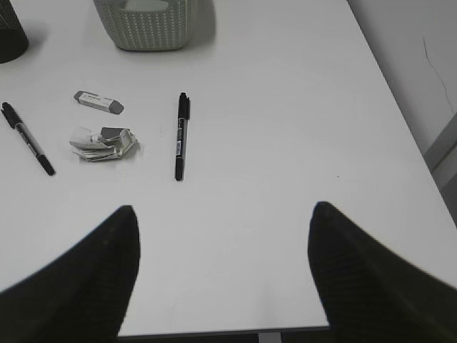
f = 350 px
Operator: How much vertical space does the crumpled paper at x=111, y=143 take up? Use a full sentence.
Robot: The crumpled paper at x=111, y=143 rises 0.035 m from the work surface.
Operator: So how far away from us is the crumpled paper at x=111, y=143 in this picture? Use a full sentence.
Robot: Seen from the camera, the crumpled paper at x=111, y=143 lies at a depth of 0.394 m.
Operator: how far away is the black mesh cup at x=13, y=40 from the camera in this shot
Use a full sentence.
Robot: The distance between the lens and the black mesh cup at x=13, y=40 is 0.507 m.
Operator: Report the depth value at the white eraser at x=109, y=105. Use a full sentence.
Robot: From the viewpoint of this photo, the white eraser at x=109, y=105 is 0.451 m away.
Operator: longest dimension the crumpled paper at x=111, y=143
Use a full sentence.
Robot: The actual length of the crumpled paper at x=111, y=143 is close to 0.070 m.
